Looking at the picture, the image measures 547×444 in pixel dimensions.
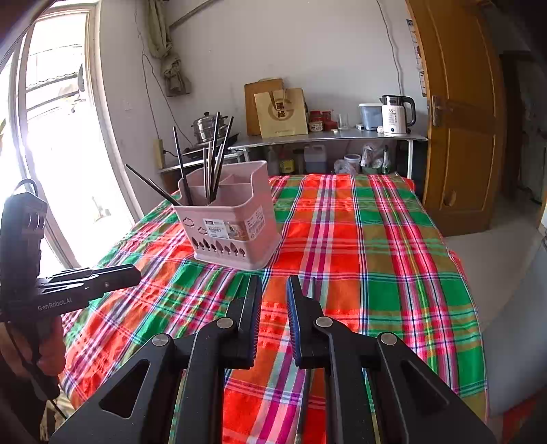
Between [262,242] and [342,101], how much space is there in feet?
4.724

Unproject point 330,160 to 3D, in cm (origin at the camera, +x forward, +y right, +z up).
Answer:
(147.2, 44.3, 51.6)

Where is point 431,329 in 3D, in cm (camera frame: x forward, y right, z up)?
(16.3, 17.8, -11.1)

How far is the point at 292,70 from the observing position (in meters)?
1.222

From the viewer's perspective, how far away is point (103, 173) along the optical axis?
3.802ft

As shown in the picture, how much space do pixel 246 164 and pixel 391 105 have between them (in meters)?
1.029

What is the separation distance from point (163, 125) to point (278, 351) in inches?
69.10

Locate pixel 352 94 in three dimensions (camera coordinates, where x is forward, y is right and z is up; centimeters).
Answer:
(120.7, 58.2, 97.3)

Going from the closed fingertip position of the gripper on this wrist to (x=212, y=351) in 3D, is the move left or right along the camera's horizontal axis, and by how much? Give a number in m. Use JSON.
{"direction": "left", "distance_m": 0.021}

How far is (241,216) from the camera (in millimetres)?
266

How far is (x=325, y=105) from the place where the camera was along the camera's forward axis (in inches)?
51.62

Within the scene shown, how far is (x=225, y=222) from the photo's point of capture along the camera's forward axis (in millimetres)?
282

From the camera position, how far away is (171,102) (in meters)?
1.417

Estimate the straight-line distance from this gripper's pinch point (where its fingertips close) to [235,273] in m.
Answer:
0.196

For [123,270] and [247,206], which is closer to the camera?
[123,270]

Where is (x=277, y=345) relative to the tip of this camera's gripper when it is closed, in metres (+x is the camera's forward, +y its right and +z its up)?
(0.076, 0.005, -0.090)

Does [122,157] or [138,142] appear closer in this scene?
[122,157]

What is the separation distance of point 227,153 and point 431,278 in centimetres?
127.1

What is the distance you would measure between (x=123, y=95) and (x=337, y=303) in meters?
1.690

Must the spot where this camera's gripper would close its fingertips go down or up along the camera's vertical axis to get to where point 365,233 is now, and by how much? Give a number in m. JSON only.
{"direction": "up", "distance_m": 0.029}

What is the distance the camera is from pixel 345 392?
4.4 centimetres

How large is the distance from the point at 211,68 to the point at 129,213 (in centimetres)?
133.9

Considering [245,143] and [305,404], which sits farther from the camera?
[245,143]

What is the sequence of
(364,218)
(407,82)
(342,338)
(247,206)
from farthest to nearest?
1. (407,82)
2. (364,218)
3. (247,206)
4. (342,338)

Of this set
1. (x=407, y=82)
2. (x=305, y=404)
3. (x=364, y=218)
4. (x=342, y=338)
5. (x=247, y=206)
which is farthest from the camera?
(x=407, y=82)

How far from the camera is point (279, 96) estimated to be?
113.2cm

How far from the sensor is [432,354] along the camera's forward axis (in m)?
0.140
